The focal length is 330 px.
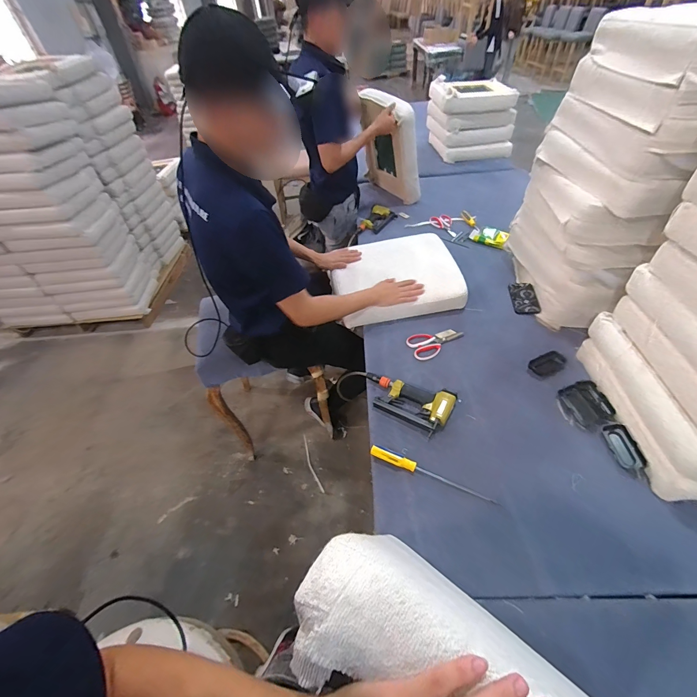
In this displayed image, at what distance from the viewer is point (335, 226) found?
5.877 feet

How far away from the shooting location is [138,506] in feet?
5.468

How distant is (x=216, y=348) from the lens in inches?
46.17

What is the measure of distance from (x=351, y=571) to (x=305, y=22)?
186.1cm

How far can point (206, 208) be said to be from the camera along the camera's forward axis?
0.784 meters

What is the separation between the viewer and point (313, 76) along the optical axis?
2.398 ft

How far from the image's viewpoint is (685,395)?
68.5 cm

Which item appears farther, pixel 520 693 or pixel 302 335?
pixel 302 335

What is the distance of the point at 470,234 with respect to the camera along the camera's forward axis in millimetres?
1569

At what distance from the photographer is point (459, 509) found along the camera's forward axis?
2.455ft

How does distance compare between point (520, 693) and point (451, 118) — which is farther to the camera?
point (451, 118)

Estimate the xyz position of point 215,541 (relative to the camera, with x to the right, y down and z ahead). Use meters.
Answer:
(-0.636, 0.922, 1.551)

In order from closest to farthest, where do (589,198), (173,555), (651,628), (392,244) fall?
1. (651,628)
2. (589,198)
3. (392,244)
4. (173,555)

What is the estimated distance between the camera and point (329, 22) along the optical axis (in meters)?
1.292

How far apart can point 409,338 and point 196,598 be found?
4.800 ft

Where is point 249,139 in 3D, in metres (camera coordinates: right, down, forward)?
(-0.244, -0.515, 0.803)

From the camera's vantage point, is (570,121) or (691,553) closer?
(691,553)

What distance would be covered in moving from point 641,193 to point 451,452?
0.773 metres

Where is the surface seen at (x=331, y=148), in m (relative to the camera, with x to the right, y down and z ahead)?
(-0.080, -0.924, 1.503)

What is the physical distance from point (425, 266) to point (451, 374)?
1.468ft

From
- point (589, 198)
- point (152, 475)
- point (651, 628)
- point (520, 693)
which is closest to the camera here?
point (520, 693)

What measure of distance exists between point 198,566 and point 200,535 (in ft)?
0.435

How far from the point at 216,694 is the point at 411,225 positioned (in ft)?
5.717
